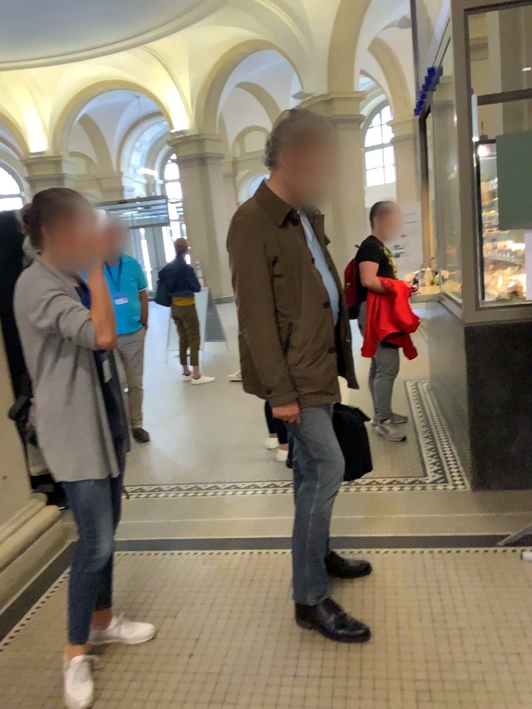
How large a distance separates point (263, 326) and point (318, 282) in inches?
10.8

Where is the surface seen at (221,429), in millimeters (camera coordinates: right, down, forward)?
(-375, 636, 4863)

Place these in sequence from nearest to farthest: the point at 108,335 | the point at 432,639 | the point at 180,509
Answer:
the point at 108,335 < the point at 432,639 < the point at 180,509

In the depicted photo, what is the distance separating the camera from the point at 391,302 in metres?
4.18

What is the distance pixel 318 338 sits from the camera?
2197 mm

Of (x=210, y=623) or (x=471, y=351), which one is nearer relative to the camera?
(x=210, y=623)

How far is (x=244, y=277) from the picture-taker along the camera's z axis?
2131mm

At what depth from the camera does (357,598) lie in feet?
7.91

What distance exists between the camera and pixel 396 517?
304 centimetres

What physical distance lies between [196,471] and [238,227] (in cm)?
231

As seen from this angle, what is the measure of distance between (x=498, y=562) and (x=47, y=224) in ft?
7.51

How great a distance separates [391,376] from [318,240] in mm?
2228

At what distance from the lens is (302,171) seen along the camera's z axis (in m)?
2.15

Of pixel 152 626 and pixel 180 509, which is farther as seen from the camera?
pixel 180 509

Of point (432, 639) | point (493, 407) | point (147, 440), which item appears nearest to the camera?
point (432, 639)

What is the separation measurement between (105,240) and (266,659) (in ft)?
5.15

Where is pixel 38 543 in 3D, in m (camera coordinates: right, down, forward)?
(-1.14, 0.96, 2.95)

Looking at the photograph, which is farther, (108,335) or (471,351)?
(471,351)

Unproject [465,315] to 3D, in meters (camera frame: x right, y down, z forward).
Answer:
(1.05, -0.19, 3.10)

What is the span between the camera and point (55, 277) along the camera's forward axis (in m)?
1.88

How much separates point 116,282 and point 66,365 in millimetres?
325

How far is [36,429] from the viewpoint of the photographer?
2.13 m

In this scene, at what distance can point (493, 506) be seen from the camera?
10.1 feet
